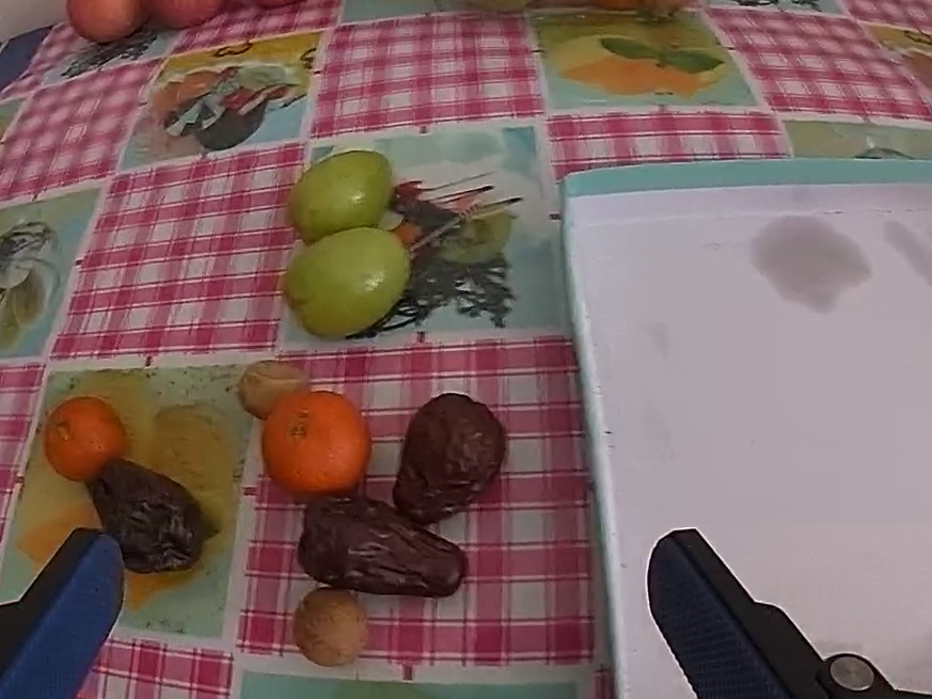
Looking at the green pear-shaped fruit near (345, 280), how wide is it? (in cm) about 4.9 centimeters
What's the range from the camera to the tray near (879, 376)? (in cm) about 20.7 centimeters
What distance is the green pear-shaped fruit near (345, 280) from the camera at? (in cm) about 24.4 centimeters
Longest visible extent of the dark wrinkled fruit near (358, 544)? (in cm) about 5.3 centimeters
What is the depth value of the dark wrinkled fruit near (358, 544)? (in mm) about 194 millimeters
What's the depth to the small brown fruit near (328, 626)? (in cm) about 18.8 centimeters
